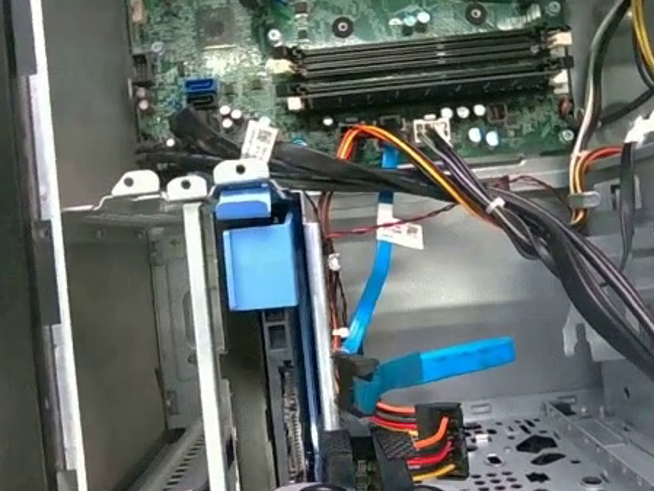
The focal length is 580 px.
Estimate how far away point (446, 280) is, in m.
0.340
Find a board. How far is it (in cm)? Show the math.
Position in the image: (191, 32)
Edge pixels: (130, 19), (564, 19)
Size in pixels = 564 − 130 = 434 px
Real size ≈ 24.2 cm
Depth = focal length × real size / size in pixels = 580 × 24.2 / 434 = 32.3 cm
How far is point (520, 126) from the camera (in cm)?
32.1
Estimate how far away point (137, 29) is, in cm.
32.5
